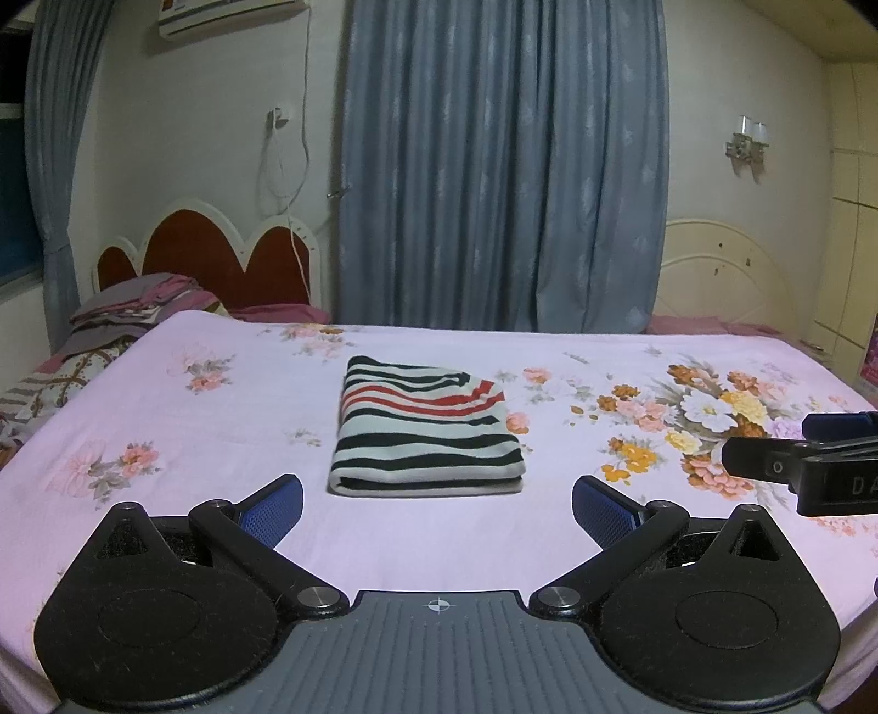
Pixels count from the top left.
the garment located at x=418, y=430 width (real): 233 mm
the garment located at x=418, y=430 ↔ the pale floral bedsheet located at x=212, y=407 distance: 374 mm
